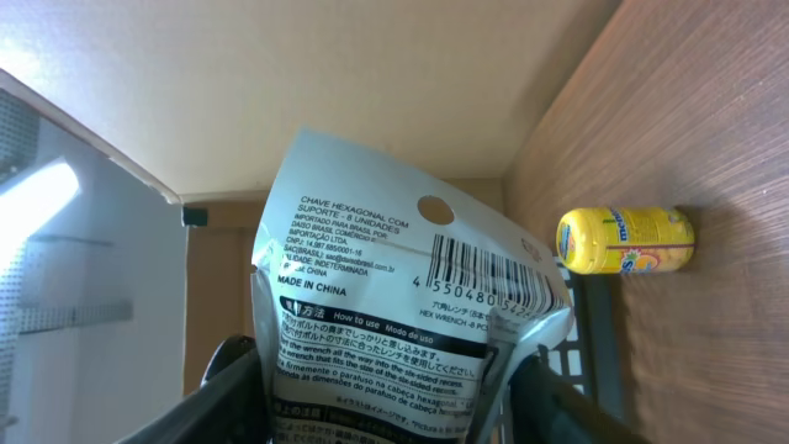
A vertical line starts at the photo's centre and slides sideways. To cross the can @ <612, 239> before reaching a side edge, which way should it slide, left or right?
right
To bring the camera into contact with one of the packet @ <409, 304> or the can @ <612, 239>, which needs more travel?
the can
Cutting a strip off one side of this photo to lose the can @ <612, 239> but keep the packet @ <409, 304>, which side should I cut, right or left?
right
If the lens is focused on the can @ <612, 239>, should I tell the photographer to turn the focus nearer or farther to sharpen the packet @ <409, 304>?
nearer
